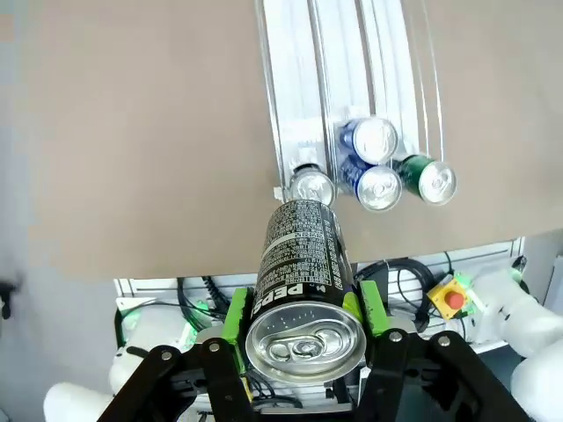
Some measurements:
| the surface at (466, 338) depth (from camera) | 69.6 cm |
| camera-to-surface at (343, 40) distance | 41.9 cm |
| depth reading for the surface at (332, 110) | 45.0 cm |
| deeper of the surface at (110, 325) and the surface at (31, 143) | the surface at (110, 325) |
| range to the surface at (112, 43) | 42.6 cm |
